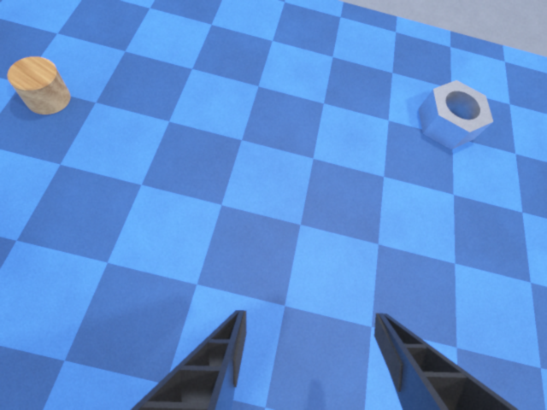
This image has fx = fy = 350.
How far away does the nut @ 460,105 sit from the point where this was shot (millimetres)? -> 249
How far away does the cylinder @ 39,84 sit from the point where this was shot (millimetres)? -> 194
How far away does the surface at 220,108 sit from the point where this was shot (millimetres)? -> 232
How far away does the surface at 130,361 sit from the point where this was shot (millimetres)? -> 163
